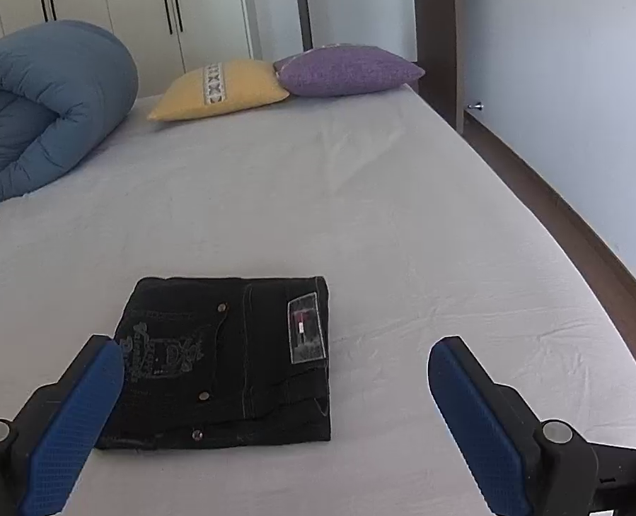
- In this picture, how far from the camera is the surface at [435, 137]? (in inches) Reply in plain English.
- The distance from the camera to the surface at [435, 137] is 38.9 inches.
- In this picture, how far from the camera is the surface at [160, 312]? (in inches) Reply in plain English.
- The distance from the camera to the surface at [160, 312] is 20.9 inches.
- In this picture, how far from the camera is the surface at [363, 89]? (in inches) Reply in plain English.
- The distance from the camera to the surface at [363, 89] is 49.1 inches.
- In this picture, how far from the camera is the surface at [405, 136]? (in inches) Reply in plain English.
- The distance from the camera to the surface at [405, 136] is 39.8 inches.
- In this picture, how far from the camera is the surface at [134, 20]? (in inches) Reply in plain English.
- The distance from the camera to the surface at [134, 20] is 82.6 inches.
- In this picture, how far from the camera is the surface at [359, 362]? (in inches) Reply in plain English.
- The distance from the camera to the surface at [359, 362] is 19.4 inches.
